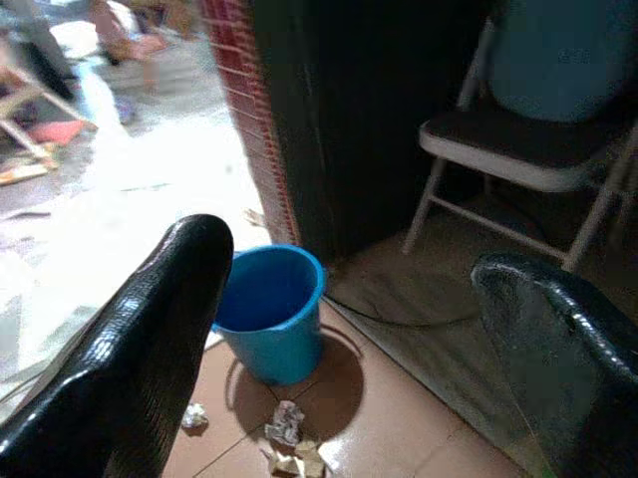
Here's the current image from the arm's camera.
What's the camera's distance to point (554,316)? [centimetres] About 7.1 centimeters
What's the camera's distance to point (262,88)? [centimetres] About 86.2 centimeters
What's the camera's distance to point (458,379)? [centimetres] About 90.4 centimeters
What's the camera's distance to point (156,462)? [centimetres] About 7.0 centimeters
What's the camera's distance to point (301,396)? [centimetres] About 94.2 centimeters
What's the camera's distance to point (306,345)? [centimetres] About 89.6 centimeters
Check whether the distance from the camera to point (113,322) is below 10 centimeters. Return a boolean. True
